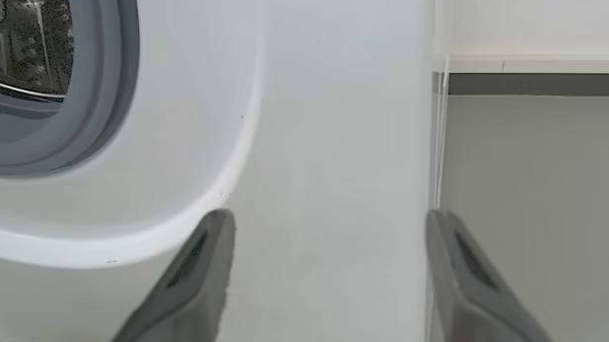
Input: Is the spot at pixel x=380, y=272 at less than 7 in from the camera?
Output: no
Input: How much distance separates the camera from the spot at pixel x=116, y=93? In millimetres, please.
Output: Its depth is about 269 mm.
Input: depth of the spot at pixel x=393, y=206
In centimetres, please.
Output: Around 25.0 cm.
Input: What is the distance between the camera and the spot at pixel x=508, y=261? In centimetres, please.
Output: Around 59.6 cm.
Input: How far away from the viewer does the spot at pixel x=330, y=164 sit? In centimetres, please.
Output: Estimated at 24.0 cm.
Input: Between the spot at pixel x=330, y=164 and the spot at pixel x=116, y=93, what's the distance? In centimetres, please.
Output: approx 12.5 cm
